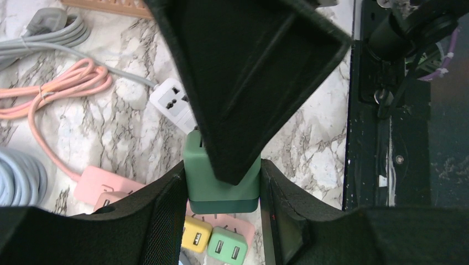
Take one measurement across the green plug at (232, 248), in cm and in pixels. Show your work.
Physical size ~ 4.0 cm
Edges: (210, 240), (246, 253)
Apparent size = sqrt((246 - 210)**2 + (253 - 240)**2) = 38 px
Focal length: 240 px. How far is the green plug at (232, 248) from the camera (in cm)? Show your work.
Depth = focal length * physical size / apparent size = 240 * 4.0 / 38 = 25.3 cm
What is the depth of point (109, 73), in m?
0.355
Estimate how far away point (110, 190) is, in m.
0.295
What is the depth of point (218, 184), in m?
0.127
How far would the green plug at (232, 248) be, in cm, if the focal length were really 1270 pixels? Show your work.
Depth = focal length * physical size / apparent size = 1270 * 4.0 / 38 = 133.7 cm
